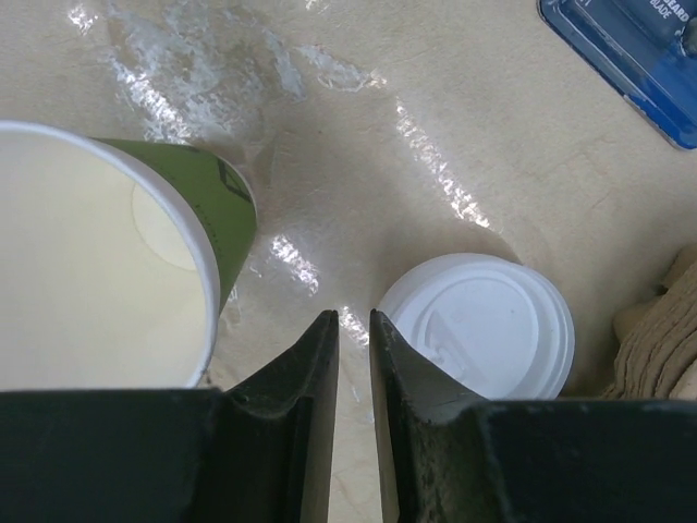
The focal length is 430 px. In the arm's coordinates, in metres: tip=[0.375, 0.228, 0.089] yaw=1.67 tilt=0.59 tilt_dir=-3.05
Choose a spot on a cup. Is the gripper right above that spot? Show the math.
Cup: pixel (126, 234)
Where the gripper would land: (353, 261)
Offset right in the picture ≈ -0.108 m
Offset up in the picture ≈ 0.017 m
Picture right, in the arm's axes = (cos(yaw), sin(yaw)) = (cos(1.67), sin(1.67)) = (-0.099, 0.995)
Picture up, in the arm's axes = (-sin(yaw), cos(yaw)) = (-0.995, -0.099)
Move = offset right × picture right + offset up × picture up = -0.108 × (-0.099, 0.995) + 0.017 × (-0.995, -0.099) = (-0.006, -0.109) m
Goal = tip + move = (0.375, 0.228) + (-0.006, -0.109) = (0.369, 0.119) m
Distance to move = √((-0.006)² + (-0.109)²) = 0.109 m
Lined up (within 0.02 m)? 0.109 ≥ 0.02, so no
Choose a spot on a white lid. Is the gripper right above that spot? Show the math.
White lid: pixel (487, 318)
Where the gripper would land: (353, 261)
Offset right in the picture ≈ 0.063 m
Offset up in the picture ≈ -0.020 m
Picture right, in the arm's axes = (cos(yaw), sin(yaw)) = (cos(1.67), sin(1.67)) = (-0.099, 0.995)
Picture up, in the arm's axes = (-sin(yaw), cos(yaw)) = (-0.995, -0.099)
Move = offset right × picture right + offset up × picture up = 0.063 × (-0.099, 0.995) + (-0.020) × (-0.995, -0.099) = (0.014, 0.065) m
Goal = tip + move = (0.375, 0.228) + (0.014, 0.065) = (0.389, 0.293) m
Distance to move = √(0.014² + 0.065²) = 0.066 m
Lined up (within 0.02 m)? 0.066 ≥ 0.02, so no
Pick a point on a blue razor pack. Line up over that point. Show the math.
Blue razor pack: pixel (639, 43)
Where the gripper would land: (353, 261)
Offset right in the picture ≈ 0.126 m
Offset up in the picture ≈ 0.101 m
Picture right, in the arm's axes = (cos(yaw), sin(yaw)) = (cos(1.67), sin(1.67)) = (-0.099, 0.995)
Picture up, in the arm's axes = (-sin(yaw), cos(yaw)) = (-0.995, -0.099)
Move = offset right × picture right + offset up × picture up = 0.126 × (-0.099, 0.995) + 0.101 × (-0.995, -0.099) = (-0.113, 0.115) m
Goal = tip + move = (0.375, 0.228) + (-0.113, 0.115) = (0.262, 0.343) m
Distance to move = √((-0.113)² + 0.115²) = 0.161 m
Lined up to begin with (within 0.02 m)? 0.161 ≥ 0.02, so no
